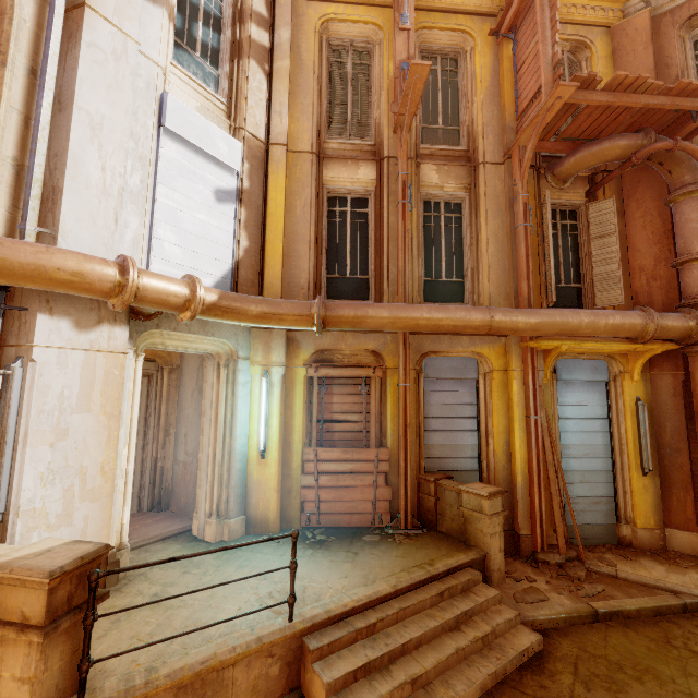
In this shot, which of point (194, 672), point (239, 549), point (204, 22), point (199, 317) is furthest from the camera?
point (204, 22)

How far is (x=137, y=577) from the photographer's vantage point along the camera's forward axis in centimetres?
495

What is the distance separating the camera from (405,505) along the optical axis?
695cm

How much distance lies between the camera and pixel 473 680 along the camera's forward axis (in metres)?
3.90

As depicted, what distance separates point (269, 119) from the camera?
311 inches

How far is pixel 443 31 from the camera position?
8469mm

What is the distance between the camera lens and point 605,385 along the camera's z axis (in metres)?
7.82

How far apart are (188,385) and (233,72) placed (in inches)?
260

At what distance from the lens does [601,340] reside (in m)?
7.09

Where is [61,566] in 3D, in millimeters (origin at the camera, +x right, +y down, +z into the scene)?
(-2358, 1785, 2863)

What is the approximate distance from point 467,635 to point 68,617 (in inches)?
171

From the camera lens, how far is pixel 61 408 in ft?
13.9

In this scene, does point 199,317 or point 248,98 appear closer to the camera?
point 199,317

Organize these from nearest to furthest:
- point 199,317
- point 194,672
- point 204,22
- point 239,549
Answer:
point 194,672, point 199,317, point 239,549, point 204,22

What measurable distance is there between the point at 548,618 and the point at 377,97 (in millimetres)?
10508

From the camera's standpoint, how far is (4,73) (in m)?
4.29

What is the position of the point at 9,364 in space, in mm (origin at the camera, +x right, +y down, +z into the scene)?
(-3880, 181, 3986)

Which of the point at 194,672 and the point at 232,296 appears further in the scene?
the point at 232,296

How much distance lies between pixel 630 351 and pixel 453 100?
7.21 metres

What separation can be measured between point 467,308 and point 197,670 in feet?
20.0

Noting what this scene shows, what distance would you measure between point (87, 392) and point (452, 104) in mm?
9827

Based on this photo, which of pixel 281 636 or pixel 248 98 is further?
pixel 248 98

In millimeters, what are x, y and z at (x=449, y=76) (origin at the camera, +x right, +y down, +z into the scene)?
(2532, -6828, 8758)
